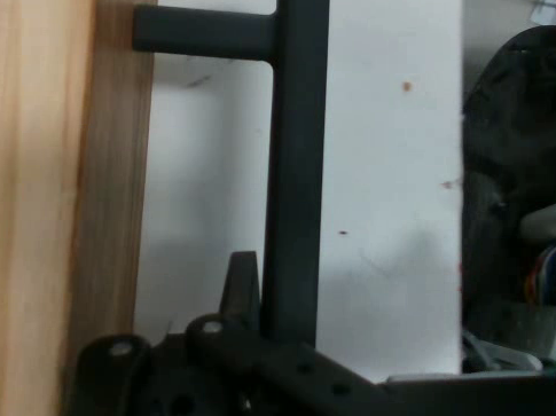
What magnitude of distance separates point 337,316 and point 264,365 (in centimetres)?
14.2

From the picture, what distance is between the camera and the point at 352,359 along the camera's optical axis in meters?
0.26

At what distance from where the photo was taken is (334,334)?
256 millimetres

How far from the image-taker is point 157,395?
12.7 cm

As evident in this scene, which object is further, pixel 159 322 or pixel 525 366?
pixel 525 366

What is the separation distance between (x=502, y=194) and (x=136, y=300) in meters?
0.46

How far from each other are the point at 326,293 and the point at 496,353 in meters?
0.35

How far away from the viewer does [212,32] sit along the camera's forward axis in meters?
0.18

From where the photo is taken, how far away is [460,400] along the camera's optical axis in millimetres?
114

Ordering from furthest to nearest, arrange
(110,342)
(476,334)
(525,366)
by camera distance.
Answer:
1. (476,334)
2. (525,366)
3. (110,342)

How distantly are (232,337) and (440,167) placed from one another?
158 mm

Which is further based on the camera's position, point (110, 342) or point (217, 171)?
point (217, 171)

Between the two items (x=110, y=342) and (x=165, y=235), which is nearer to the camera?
(x=110, y=342)

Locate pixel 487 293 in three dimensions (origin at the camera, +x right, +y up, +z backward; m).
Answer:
(0.191, -0.078, -0.633)

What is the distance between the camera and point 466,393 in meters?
0.12

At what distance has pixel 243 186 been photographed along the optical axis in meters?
0.26

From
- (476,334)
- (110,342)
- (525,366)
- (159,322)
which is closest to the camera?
(110,342)

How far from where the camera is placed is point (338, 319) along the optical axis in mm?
257

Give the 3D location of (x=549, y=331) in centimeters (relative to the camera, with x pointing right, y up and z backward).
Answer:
(20.0, -9.1, -51.2)

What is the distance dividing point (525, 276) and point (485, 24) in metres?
0.32

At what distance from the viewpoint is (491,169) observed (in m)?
0.65

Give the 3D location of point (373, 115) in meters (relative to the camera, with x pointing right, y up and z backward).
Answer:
(0.037, 0.036, -0.265)

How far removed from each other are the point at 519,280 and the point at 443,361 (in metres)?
0.40
